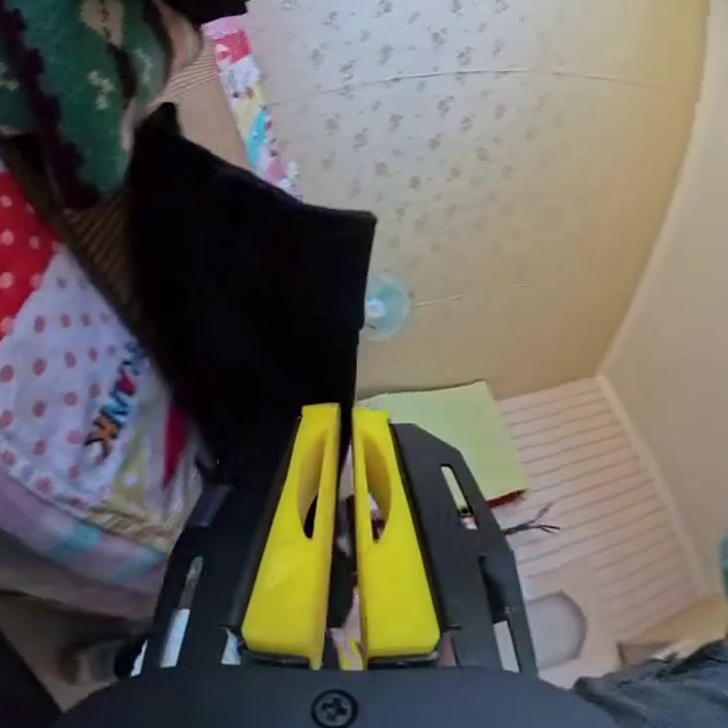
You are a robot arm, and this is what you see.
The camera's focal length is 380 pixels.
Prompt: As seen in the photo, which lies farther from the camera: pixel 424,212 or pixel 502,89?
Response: pixel 424,212

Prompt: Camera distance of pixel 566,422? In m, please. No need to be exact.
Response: 3.1 m

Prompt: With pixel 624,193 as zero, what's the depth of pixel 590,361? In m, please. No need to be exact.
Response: 1.1 m

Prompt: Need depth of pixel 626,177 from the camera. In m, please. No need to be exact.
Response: 1.9 m

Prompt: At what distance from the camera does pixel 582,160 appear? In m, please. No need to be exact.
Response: 1.8 m

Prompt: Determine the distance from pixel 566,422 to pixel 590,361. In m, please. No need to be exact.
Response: 0.6 m

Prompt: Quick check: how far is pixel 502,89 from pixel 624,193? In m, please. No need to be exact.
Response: 1.1 m

